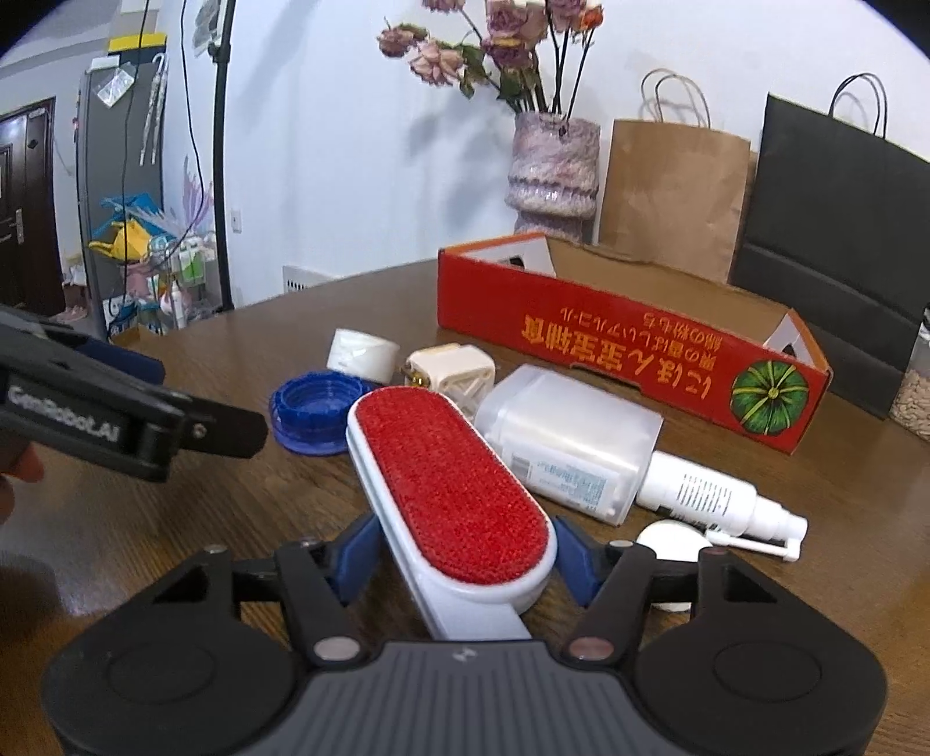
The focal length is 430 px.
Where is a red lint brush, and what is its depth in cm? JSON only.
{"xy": [472, 544], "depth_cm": 12.2}
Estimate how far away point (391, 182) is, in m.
0.826
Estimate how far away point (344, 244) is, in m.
0.995
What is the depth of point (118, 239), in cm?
145.9
